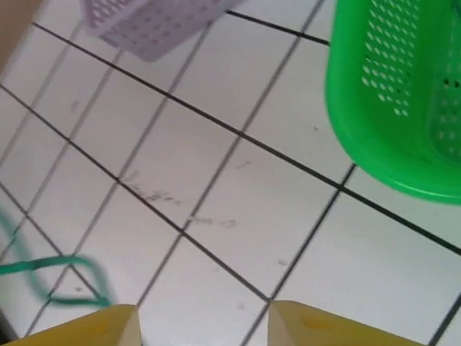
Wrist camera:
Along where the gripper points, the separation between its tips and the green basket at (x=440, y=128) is 8.1 inches.
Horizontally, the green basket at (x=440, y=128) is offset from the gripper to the right.
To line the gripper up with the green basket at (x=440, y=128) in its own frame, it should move 6.4 inches right and 1.5 inches down.
